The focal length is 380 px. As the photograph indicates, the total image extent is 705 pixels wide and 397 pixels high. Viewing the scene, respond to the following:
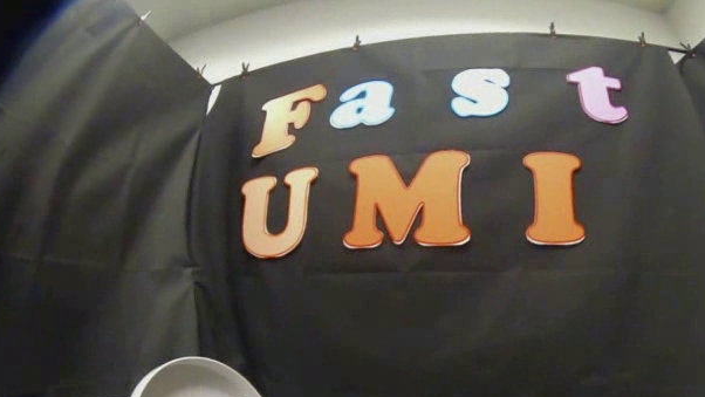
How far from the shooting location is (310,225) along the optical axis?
1400 mm

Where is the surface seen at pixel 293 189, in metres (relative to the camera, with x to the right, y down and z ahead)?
(-0.239, -0.051, 1.499)

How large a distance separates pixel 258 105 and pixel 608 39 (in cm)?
164.8

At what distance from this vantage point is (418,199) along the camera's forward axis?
4.139 ft

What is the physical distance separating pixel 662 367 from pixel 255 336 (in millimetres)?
1456

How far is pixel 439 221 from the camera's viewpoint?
1.20 meters

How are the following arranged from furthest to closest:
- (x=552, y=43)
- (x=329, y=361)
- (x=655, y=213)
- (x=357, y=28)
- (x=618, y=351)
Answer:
(x=357, y=28) → (x=552, y=43) → (x=329, y=361) → (x=655, y=213) → (x=618, y=351)

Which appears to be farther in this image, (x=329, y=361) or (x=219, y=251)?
(x=219, y=251)

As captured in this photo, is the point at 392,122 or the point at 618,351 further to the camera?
the point at 392,122

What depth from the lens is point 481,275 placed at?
108.1cm

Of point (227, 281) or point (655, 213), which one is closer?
point (655, 213)

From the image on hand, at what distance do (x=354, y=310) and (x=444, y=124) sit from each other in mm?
814

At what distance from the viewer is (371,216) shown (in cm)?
130.5

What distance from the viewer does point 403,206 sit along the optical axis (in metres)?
1.27

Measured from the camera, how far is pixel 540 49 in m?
1.36

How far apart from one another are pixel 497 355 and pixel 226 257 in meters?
1.18

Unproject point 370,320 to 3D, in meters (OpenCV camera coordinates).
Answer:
(0.047, 0.447, 1.177)

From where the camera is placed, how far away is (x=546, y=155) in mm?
1155

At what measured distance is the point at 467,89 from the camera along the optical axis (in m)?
1.39

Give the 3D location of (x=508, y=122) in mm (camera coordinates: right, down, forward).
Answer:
(526, -333, 1258)

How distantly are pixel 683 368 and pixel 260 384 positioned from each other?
153.8 cm

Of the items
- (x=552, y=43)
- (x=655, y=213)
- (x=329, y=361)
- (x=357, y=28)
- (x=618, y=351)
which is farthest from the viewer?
(x=357, y=28)

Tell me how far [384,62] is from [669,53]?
4.158 feet
